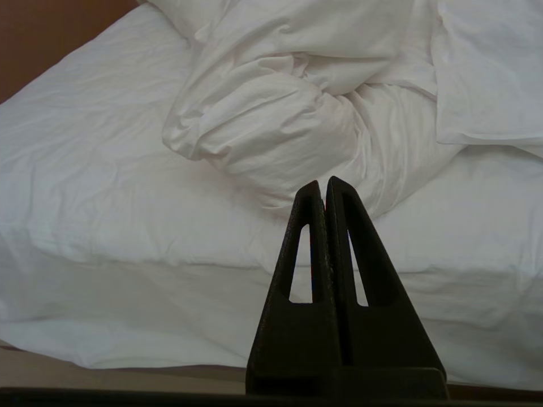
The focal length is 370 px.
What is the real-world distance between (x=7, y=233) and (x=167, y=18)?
75.9 cm

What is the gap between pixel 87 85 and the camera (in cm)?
77.7

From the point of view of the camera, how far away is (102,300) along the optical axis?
0.566 metres

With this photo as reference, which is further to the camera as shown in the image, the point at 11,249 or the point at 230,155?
the point at 11,249

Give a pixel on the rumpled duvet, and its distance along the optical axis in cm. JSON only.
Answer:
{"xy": [291, 107], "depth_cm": 36.0}

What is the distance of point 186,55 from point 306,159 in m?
0.605

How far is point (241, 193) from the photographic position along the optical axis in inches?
19.45

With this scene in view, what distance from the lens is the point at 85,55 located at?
91.1cm

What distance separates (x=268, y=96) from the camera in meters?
0.360

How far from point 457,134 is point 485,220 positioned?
11.6cm

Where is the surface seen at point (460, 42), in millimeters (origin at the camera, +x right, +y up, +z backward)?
(257, 218, -490)

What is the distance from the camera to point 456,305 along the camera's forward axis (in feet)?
1.447

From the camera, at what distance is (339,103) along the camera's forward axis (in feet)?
1.393

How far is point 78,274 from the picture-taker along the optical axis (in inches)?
20.76

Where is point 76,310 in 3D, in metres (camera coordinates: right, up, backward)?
(-0.311, -0.170, -0.603)

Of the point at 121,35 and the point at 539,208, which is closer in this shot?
the point at 539,208

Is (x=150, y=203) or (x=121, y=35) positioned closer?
(x=150, y=203)

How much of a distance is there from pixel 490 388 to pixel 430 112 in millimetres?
421
